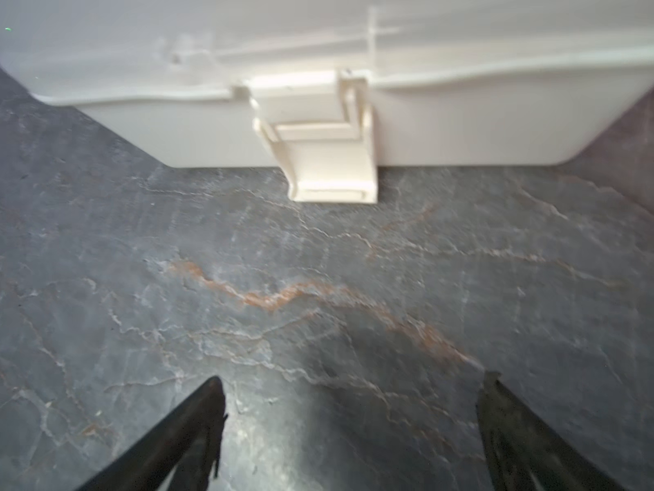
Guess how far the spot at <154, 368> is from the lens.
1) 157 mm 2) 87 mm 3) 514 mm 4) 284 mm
1
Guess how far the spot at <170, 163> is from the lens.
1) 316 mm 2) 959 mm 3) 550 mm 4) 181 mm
4
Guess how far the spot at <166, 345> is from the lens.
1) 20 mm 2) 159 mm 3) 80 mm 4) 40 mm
2
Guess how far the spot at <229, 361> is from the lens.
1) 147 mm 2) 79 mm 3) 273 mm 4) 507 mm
1
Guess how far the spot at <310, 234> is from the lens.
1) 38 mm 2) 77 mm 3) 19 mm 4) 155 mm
4
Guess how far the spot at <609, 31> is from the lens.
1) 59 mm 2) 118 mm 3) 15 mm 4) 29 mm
1
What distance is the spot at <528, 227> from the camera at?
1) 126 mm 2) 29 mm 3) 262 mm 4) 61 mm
1
